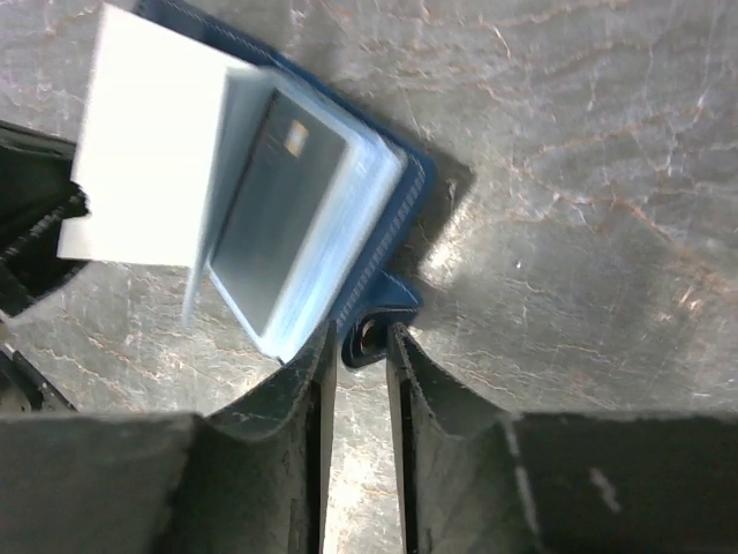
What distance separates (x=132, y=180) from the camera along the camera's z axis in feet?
0.556

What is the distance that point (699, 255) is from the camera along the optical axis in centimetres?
12.8

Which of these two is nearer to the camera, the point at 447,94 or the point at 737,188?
the point at 737,188

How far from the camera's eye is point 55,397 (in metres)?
0.335

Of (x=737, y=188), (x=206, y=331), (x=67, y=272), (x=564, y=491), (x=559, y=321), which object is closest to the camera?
(x=564, y=491)

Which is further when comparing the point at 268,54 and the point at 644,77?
the point at 268,54

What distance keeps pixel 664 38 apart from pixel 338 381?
165 millimetres

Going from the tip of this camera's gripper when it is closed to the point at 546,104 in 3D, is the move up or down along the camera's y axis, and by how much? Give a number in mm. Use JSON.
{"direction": "up", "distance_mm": 73}

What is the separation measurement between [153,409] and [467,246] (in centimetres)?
22.0

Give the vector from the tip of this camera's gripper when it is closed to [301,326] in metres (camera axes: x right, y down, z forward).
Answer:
(-0.022, 0.000, 0.020)

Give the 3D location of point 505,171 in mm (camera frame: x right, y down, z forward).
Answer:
(47, -36, 152)

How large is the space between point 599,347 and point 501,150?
72 millimetres

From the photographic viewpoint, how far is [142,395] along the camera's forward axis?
0.278 m

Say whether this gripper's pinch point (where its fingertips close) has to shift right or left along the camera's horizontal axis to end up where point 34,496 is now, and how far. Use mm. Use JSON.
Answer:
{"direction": "left", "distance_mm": 21}

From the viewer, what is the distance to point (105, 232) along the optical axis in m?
0.180

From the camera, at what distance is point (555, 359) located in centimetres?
15.2

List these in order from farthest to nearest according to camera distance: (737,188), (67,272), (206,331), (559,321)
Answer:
(206,331)
(67,272)
(559,321)
(737,188)

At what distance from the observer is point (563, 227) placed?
0.145 metres

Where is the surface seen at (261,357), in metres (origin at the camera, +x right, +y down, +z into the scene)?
(-0.052, 0.039, 0.222)

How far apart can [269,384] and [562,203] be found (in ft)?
0.353

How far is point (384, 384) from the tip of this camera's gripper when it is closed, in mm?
47

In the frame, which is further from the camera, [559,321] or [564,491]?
[559,321]

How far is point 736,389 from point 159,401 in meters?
0.274

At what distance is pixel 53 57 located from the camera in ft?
0.901

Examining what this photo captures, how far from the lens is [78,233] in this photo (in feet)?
0.584

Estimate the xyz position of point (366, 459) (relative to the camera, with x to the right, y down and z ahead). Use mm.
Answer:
(0, 80, 198)

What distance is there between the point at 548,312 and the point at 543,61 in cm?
8.0
